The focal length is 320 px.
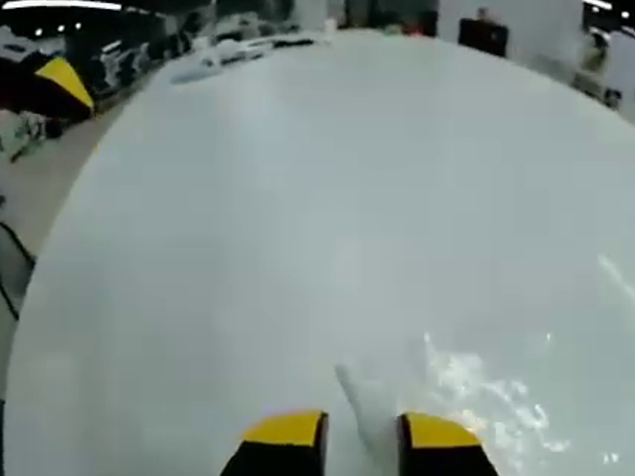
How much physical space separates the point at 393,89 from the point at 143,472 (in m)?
0.539

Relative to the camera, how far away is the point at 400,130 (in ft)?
1.069

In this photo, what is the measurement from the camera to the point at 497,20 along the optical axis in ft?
5.511

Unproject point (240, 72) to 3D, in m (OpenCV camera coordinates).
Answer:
(-0.187, -0.380, 0.645)

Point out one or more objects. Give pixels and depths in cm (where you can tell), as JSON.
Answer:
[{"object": "white round table", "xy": [328, 177], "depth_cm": 25.8}, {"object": "clear resealable bag", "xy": [523, 394]}]

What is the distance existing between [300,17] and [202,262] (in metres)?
5.203

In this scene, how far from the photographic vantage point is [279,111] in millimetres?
393

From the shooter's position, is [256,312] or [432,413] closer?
[432,413]

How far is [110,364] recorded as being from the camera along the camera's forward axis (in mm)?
141

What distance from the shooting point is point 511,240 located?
7.46 inches

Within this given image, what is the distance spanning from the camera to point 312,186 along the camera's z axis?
24.9cm

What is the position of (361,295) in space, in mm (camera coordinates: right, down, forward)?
(23, 31, 167)

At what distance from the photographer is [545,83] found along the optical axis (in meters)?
0.659

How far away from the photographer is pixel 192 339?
0.153 m

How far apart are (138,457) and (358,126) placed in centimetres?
35.1

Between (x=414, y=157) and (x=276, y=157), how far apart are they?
0.128 m

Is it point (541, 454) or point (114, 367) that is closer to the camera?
point (541, 454)

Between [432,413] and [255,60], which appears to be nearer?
[432,413]
